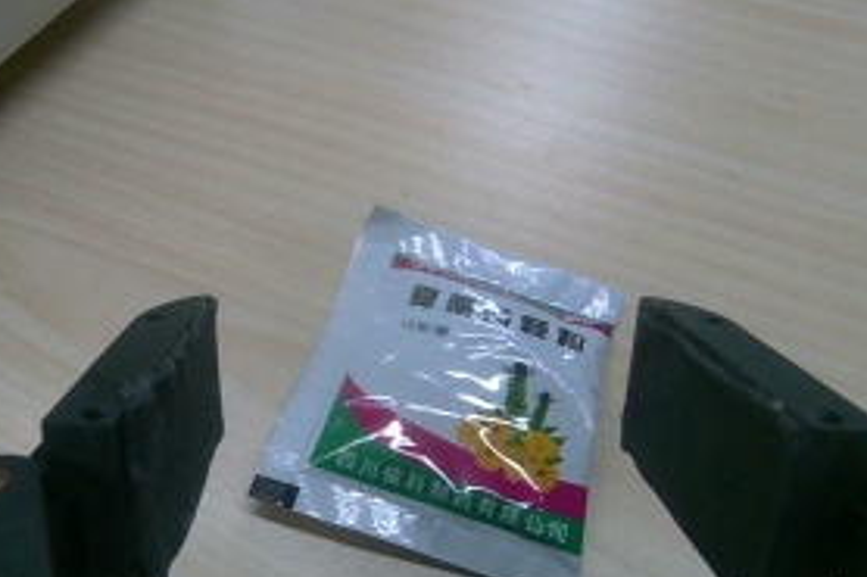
[request] Depth of the wooden table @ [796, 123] from the viewer? (Unit: mm) Answer in a sentence.
[reply] Its depth is about 223 mm.
[request] How wide is the silver sachet, for grasping purposes? (Unit: mm) Tell me briefly.
[reply] 67 mm or so.
[request] What's the z-distance of the silver sachet from the camera? (Unit: mm) Answer in a sentence.
[reply] The depth is 151 mm.
